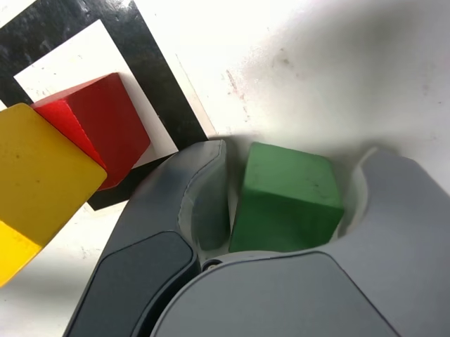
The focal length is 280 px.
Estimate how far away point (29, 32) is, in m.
0.127
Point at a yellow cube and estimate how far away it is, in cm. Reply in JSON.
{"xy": [42, 176], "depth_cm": 9.0}
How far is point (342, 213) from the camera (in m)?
0.103
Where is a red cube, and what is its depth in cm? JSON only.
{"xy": [106, 134], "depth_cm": 11.5}
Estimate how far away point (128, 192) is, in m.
0.171
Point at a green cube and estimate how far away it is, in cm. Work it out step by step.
Position in the image: (285, 200)
Opposite edges: (241, 196), (341, 217)
Span in the image = sqrt((341 - 241)**2 + (217 - 196)**2) = 102 px
True span ~ 3.9 cm
Distance = focal length * true span / span in the image = 280 * 3.9 / 102 = 10.7 cm
